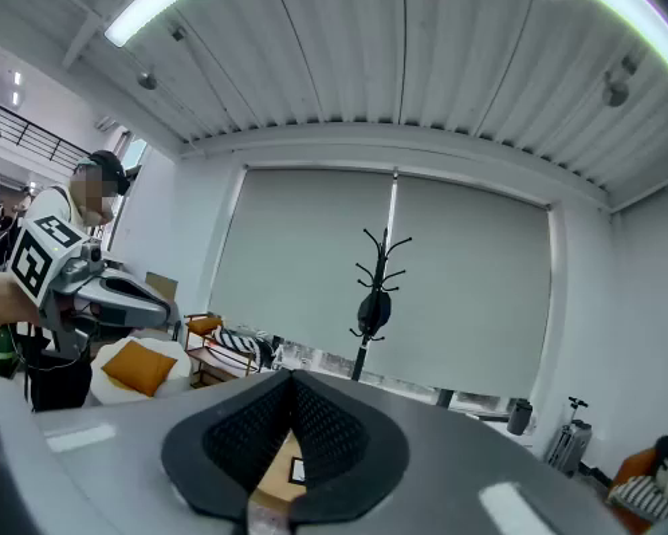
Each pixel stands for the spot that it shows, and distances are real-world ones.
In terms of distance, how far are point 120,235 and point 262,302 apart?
2919 millimetres

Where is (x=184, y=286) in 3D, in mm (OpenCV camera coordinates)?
(-1602, 198, 1807)

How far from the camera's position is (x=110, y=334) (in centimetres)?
13.9

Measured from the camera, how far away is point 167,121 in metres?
1.653

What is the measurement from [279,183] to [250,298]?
4.152 ft

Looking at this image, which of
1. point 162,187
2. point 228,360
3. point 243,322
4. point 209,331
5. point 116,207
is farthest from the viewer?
point 116,207

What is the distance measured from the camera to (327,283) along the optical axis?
5.852 feet

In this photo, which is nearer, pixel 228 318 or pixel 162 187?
pixel 228 318

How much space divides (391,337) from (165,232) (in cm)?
277.1

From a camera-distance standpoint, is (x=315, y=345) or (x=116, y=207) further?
(x=116, y=207)

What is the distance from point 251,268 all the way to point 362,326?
125.0cm

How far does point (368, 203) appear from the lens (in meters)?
1.862

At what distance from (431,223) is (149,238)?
10.826ft

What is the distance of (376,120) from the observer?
166.8 cm

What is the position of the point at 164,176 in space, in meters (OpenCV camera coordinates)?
(-2.397, -1.380, 2.168)

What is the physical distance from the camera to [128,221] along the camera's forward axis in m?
2.181

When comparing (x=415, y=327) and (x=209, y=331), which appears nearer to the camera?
(x=209, y=331)

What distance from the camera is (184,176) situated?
208.3cm

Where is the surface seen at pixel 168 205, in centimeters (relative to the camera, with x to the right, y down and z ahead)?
(-211.7, -84.1, 204.0)

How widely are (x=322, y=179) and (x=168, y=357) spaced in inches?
85.02

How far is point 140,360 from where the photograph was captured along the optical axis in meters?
1.015

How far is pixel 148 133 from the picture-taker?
5.058 ft

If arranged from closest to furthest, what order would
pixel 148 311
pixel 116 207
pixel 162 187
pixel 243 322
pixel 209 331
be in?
1. pixel 148 311
2. pixel 209 331
3. pixel 243 322
4. pixel 162 187
5. pixel 116 207
